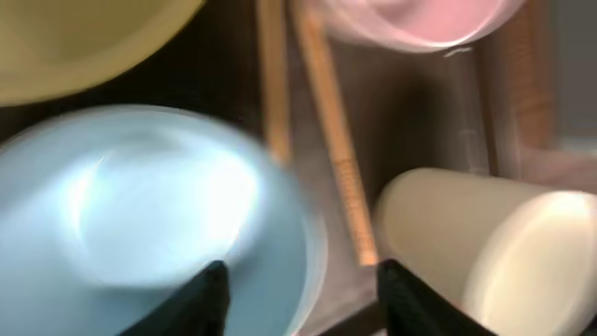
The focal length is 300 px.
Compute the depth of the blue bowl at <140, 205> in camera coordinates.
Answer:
~13.9 cm
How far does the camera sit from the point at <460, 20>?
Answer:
~12.8 cm
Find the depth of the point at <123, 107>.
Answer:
~13.2 cm
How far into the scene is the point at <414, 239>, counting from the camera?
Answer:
~15.2 cm
